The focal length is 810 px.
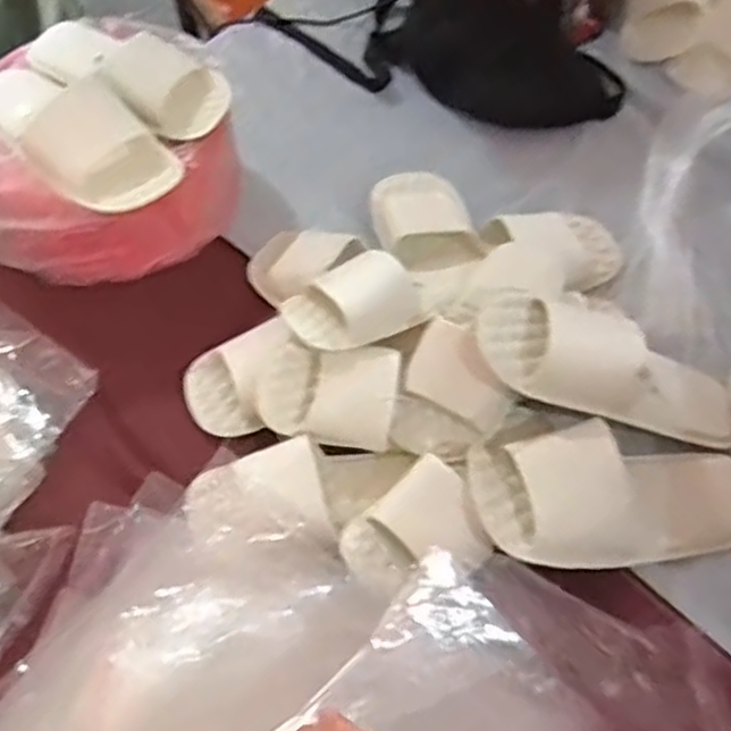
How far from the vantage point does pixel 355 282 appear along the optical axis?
71.8 cm

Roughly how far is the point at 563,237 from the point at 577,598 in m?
0.363

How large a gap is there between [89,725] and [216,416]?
0.907 feet

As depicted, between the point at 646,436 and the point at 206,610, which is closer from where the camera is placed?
the point at 206,610

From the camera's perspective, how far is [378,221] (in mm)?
858

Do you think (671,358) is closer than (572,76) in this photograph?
Yes

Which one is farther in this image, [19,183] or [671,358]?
[671,358]

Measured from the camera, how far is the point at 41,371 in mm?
752

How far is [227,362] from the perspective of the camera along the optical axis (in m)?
0.755

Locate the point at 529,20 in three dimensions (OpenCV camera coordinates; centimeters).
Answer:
(19.4, -41.1, 99.1)

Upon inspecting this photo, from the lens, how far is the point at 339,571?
658 mm

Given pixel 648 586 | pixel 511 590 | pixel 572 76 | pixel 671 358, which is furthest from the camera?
pixel 572 76

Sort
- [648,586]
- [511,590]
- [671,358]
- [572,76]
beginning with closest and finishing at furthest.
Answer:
[511,590] < [648,586] < [671,358] < [572,76]

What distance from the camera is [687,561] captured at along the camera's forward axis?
2.269 ft

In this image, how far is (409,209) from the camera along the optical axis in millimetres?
850

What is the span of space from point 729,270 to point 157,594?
61.1 cm

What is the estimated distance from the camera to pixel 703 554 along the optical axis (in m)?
0.697

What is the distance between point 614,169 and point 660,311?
0.180 m

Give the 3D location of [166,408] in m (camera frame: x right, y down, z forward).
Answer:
(-0.188, 0.041, 0.752)

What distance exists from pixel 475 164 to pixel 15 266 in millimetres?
509

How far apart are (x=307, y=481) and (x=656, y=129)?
0.592 meters

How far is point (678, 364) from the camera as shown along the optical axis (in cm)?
76.3

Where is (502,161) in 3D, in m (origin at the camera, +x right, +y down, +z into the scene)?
(0.152, -0.229, 0.928)
